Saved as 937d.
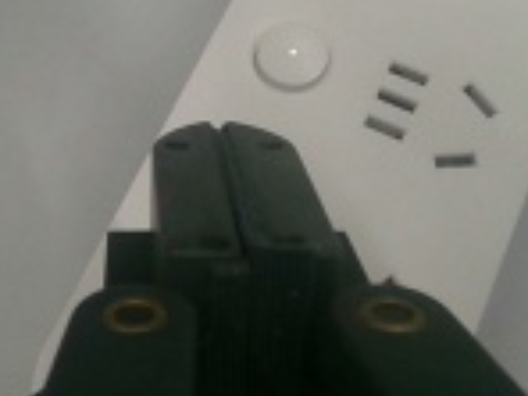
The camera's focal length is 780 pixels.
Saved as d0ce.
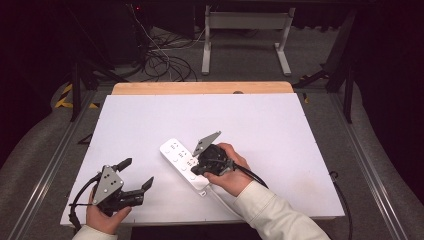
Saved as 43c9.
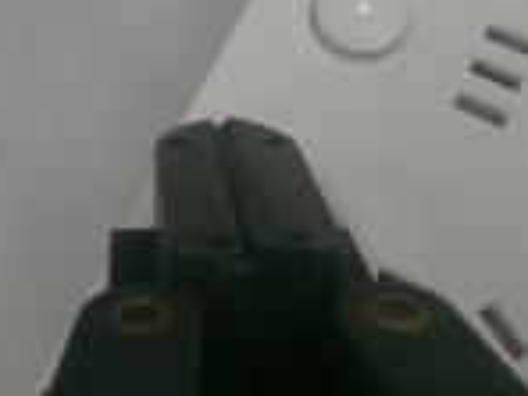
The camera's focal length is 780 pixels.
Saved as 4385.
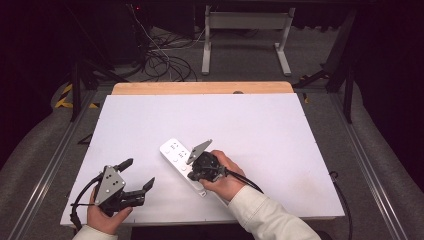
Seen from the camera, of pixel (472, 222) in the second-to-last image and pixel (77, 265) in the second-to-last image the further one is pixel (77, 265) in the second-to-last image.
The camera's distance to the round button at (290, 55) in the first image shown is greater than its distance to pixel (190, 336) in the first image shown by 3.6 inches.
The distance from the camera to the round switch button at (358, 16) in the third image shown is 4.9 inches.
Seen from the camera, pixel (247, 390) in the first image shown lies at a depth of 3.1 inches.
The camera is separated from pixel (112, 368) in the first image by 2.5 inches.
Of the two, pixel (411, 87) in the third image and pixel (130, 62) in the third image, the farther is pixel (130, 62) in the third image.
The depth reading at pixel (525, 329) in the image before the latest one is 4.5 inches.
